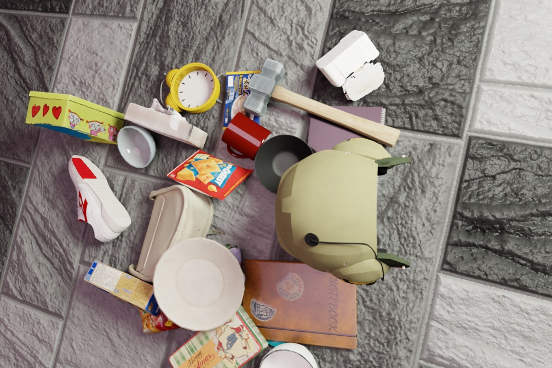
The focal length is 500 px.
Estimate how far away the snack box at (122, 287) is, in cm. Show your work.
Edge pixels: (85, 274), (159, 310)
Actual size parallel to the image plane ≈ 18.8 cm
Apparent size = sqrt((159 - 85)^2 + (310 - 274)^2) = 82 px
Distance = focal length * actual size / apparent size = 500 * 18.8 / 82 = 114.6 cm
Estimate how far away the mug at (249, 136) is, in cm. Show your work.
Edge pixels: (226, 127), (259, 148)
Actual size parallel to the image plane ≈ 8.5 cm
Apparent size = sqrt((259 - 226)^2 + (148 - 127)^2) = 39 px
Distance = focal length * actual size / apparent size = 500 * 8.5 / 39 = 109.0 cm
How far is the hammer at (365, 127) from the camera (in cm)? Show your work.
Edge pixels: (249, 93), (400, 131)
Actual size parallel to the image plane ≈ 31.9 cm
Apparent size = sqrt((400 - 249)^2 + (131 - 93)^2) = 156 px
Distance = focal length * actual size / apparent size = 500 * 31.9 / 156 = 102.2 cm
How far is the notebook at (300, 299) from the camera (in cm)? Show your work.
Edge pixels: (242, 304), (357, 304)
Actual size parallel to the image plane ≈ 23.5 cm
Apparent size = 357 - 242 = 115 px
Distance = focal length * actual size / apparent size = 500 * 23.5 / 115 = 102.2 cm
